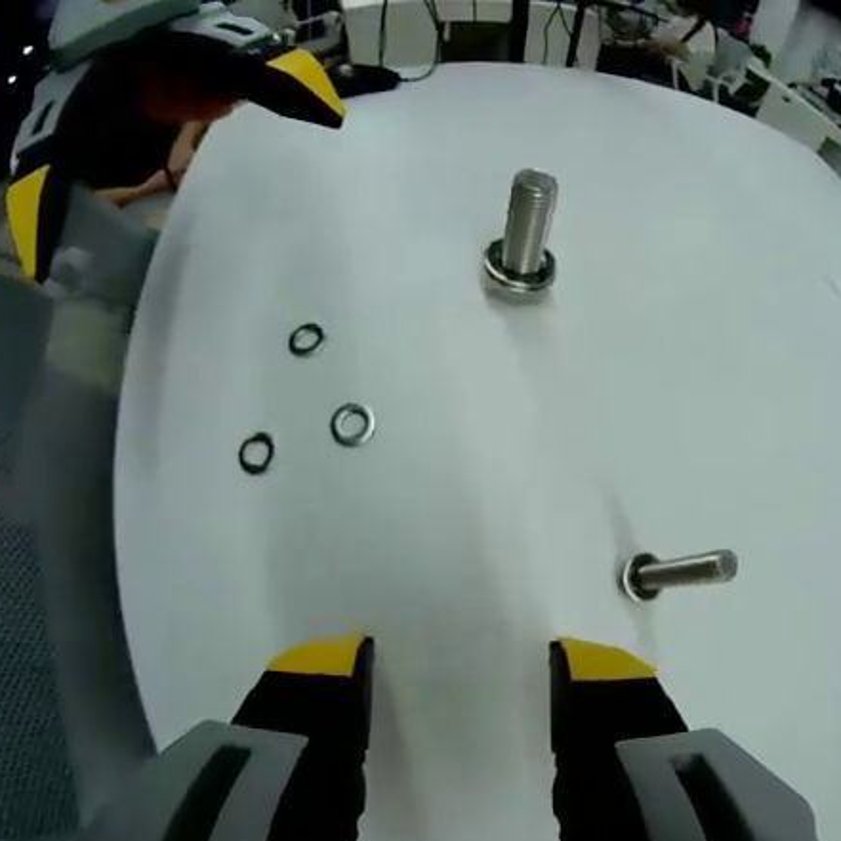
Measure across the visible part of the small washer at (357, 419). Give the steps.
Physical span ~ 1.9 cm
Endpoints: (337, 440), (369, 408)
Span in pixels = sqrt((369 - 337)**2 + (440 - 408)**2) = 45 px
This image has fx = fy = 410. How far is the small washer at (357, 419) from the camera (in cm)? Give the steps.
Distance from the camera = focal length * physical span / span in pixels = 410 * 1.9 / 45 = 17.3 cm
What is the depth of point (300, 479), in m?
0.160
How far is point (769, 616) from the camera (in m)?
0.138
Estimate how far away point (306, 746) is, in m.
0.062
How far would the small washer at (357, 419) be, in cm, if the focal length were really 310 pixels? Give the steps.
Distance from the camera = focal length * physical span / span in pixels = 310 * 1.9 / 45 = 13.1 cm
